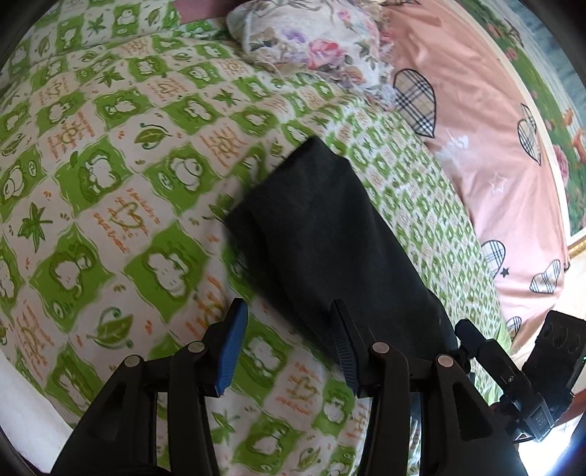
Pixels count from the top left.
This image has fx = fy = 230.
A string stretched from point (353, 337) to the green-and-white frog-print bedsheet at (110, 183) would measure 152 millimetres.
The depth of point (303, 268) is 137 millimetres.
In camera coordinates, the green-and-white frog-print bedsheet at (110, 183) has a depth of 98 millimetres.
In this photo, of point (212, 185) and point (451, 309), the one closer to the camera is point (212, 185).
